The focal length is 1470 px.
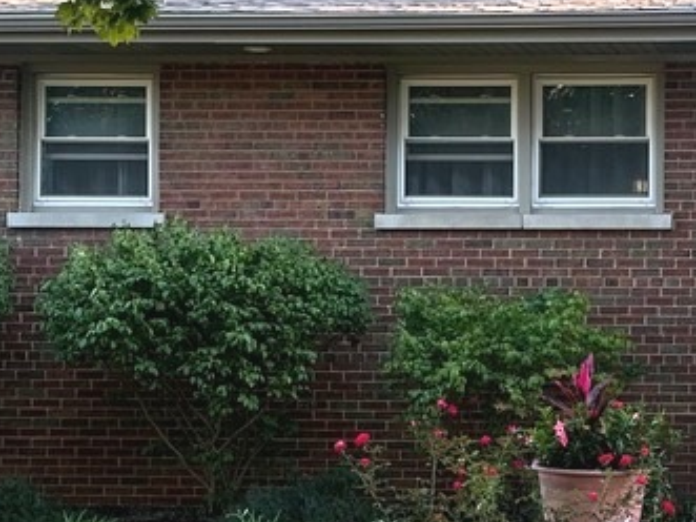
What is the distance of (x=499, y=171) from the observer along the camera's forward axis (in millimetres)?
10205

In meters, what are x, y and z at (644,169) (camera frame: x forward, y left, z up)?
(9.90, -2.01, 0.63)

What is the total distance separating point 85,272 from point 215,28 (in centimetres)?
183

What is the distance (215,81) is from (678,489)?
4.23 metres

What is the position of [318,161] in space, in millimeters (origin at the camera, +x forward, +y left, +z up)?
(10367, 164, 676)

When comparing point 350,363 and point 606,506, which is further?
point 350,363

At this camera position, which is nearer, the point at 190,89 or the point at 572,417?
the point at 572,417

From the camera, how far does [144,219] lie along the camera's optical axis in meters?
10.6

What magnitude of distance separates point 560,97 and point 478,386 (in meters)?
2.36

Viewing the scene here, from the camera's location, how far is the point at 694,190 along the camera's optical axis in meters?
9.66

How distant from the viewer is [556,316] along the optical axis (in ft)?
28.8

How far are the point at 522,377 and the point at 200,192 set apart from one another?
3.00 meters

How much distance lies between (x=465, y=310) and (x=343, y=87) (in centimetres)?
217

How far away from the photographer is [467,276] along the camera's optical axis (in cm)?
1003

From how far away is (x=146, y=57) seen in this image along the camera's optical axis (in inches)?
417

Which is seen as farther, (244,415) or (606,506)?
(244,415)

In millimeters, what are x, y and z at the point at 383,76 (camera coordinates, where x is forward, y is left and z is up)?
(10298, -273, 1252)

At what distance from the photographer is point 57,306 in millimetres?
9713

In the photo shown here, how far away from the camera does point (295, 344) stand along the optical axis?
9.42m

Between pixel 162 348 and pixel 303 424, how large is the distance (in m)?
1.32

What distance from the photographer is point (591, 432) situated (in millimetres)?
7829
